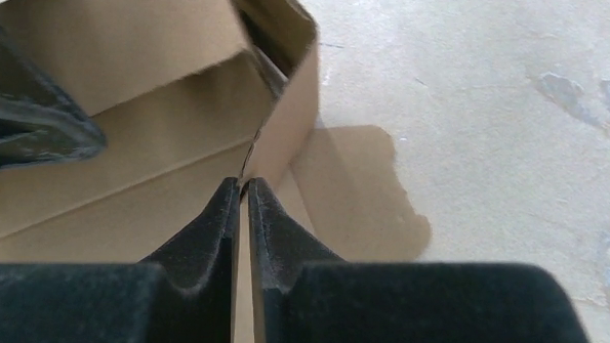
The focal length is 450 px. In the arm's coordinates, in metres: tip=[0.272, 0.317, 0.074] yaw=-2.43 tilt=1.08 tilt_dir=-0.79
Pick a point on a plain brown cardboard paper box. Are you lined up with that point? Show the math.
Plain brown cardboard paper box: pixel (145, 30)
Spot straight below the gripper: (261, 196)
Error right in the image ≈ -0.025 m
Error up in the image ≈ 0.044 m
Image right, in the arm's axes = (cos(yaw), sin(yaw)) = (cos(-2.43), sin(-2.43)) = (-0.757, -0.653)
Image up, in the arm's axes = (-sin(yaw), cos(yaw)) = (0.653, -0.757)
Move = error right × image right + error up × image up = -0.025 × (-0.757, -0.653) + 0.044 × (0.653, -0.757) = (0.048, -0.017) m
New position = tip + move = (0.272, 0.317) + (0.048, -0.017) = (0.320, 0.300) m
Length of the move = √(0.048² + (-0.017)²) = 0.051 m
Lined up (within 0.02 m)? 0.051 ≥ 0.02, so no
